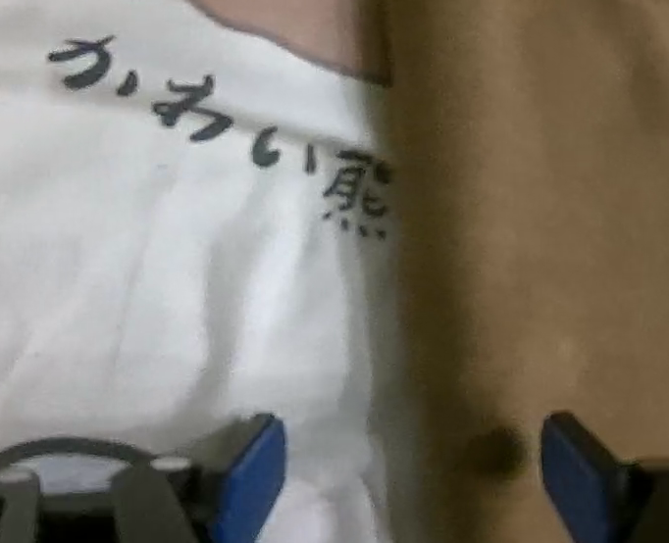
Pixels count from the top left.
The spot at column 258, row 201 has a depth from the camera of 169 millimeters.
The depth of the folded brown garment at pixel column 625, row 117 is 203 millimeters.
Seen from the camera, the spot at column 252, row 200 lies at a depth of 169 millimeters.
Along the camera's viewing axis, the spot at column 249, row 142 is 172 millimeters out.
